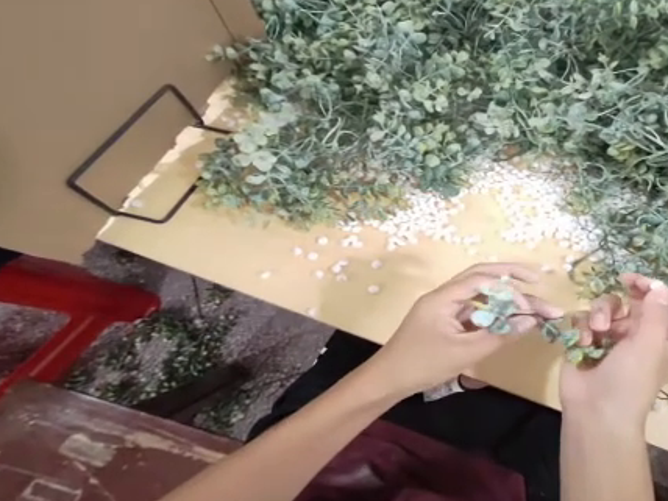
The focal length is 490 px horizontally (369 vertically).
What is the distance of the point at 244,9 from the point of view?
1.596ft

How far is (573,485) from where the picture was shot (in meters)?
0.336

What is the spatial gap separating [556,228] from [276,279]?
0.274 metres

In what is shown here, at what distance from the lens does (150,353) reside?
4.310 ft

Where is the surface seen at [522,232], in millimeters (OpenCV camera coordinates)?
(186, -21, 464)

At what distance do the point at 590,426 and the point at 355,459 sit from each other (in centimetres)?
26.6

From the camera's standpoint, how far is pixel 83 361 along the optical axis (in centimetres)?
135.5

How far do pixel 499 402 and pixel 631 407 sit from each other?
27.7 centimetres

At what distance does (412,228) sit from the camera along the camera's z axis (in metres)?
0.485

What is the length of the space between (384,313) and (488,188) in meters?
0.195

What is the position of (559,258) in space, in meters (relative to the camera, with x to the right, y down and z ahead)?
(0.217, 0.013, 0.451)

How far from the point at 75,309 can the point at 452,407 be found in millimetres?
828

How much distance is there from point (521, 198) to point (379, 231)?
15.2 cm

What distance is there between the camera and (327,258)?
0.487 metres

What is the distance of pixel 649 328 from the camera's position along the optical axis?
0.312 meters

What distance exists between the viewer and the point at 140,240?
0.531 metres

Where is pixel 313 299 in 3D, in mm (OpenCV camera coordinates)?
(-12, 55, 474)

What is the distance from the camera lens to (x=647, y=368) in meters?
0.306

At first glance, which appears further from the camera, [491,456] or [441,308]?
[491,456]
